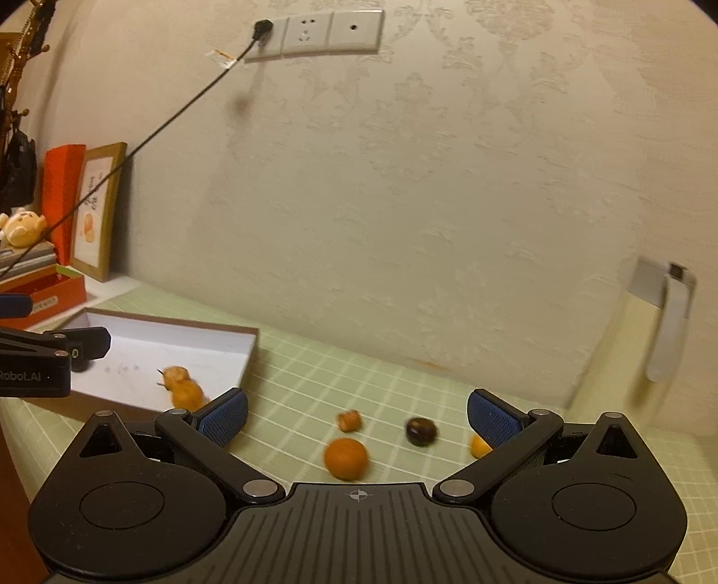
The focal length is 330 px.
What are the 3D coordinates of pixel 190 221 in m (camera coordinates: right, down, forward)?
(-0.349, -0.185, 0.617)

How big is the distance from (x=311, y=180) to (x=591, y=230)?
0.441m

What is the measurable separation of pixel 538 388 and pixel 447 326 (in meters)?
0.187

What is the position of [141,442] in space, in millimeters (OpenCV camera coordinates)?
(-60, 37, 74)

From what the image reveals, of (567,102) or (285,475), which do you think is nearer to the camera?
(285,475)

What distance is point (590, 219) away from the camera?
1.269 feet

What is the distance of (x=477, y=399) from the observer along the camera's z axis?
12.6cm

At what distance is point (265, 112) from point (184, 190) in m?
0.246

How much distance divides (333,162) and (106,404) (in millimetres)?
457

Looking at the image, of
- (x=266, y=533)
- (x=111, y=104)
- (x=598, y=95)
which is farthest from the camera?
(x=111, y=104)

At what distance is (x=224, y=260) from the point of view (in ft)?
2.015

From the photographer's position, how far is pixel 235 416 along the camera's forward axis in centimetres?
11.1

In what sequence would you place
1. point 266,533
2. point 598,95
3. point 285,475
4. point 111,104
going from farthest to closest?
point 111,104, point 598,95, point 285,475, point 266,533

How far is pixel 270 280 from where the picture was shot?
591 millimetres

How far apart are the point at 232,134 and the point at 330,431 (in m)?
0.535

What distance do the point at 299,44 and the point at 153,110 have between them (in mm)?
406

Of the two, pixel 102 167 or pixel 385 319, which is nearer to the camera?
pixel 385 319

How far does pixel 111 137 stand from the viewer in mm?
643

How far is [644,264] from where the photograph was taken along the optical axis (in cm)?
30.2

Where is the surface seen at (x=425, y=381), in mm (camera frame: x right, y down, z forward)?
(100, 107, 493)

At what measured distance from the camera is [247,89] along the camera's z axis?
495 millimetres

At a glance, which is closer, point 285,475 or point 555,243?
point 285,475

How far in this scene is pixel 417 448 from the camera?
0.356 meters
